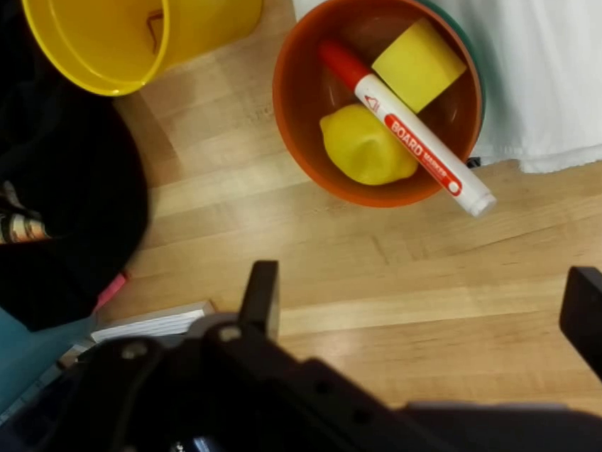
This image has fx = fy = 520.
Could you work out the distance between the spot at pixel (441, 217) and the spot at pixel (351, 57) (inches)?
About 5.2 in.

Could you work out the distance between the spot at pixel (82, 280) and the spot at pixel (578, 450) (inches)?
About 18.9 in.

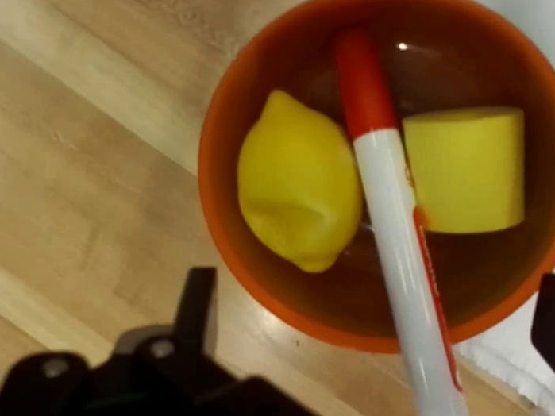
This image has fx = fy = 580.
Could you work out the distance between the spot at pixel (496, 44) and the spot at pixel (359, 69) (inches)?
About 1.7 in.

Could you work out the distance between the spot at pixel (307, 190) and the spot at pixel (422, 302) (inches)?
About 2.1 in.

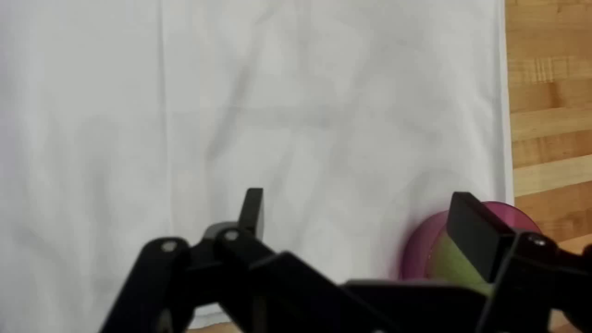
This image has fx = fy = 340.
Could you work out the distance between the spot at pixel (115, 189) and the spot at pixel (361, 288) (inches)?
About 7.5 in.

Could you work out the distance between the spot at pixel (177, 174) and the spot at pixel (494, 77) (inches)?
About 11.7 in.

